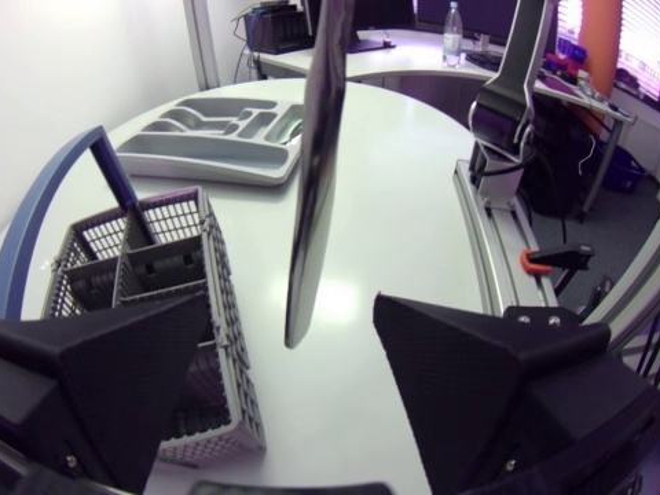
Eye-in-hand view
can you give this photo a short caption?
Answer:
robot gripper above a white table
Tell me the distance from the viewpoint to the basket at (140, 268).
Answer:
About 23.2 cm
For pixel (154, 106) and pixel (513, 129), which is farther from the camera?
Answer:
Pixel (154, 106)
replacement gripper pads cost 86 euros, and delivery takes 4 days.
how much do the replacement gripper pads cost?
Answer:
they cost 86 euros.
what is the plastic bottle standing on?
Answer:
the bottle is standing on the white desk in the background.
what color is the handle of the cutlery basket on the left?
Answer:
the handle is blue.
